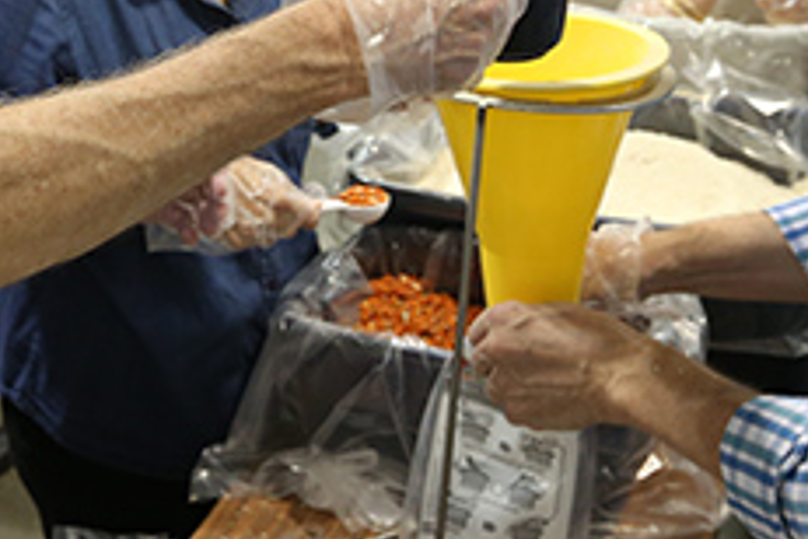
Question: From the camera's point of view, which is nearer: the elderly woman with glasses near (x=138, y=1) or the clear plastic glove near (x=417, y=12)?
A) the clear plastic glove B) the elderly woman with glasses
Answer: A

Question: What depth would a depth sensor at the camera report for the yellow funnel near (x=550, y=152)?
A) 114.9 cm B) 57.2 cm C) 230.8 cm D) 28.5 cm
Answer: A

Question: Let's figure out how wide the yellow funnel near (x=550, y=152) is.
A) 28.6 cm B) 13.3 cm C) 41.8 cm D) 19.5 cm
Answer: B

